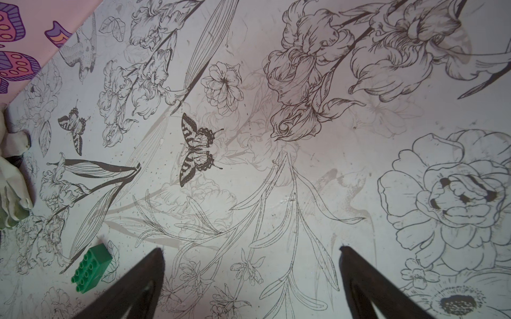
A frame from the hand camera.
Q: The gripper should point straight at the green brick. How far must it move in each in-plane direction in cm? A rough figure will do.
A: left: 23cm, down: 17cm
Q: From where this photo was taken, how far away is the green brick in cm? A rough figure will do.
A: around 27cm
